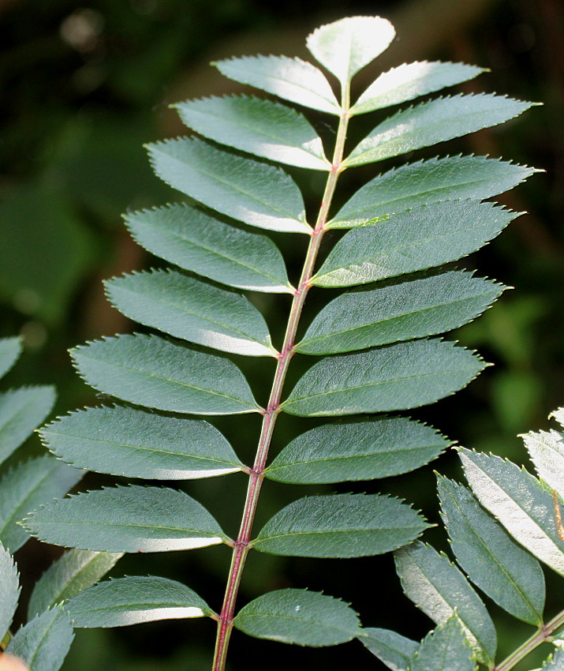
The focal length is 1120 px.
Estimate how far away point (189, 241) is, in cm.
21.5
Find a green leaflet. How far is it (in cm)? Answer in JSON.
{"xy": [398, 313], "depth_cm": 19.2}
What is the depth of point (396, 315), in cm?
19.2
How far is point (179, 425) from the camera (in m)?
0.199
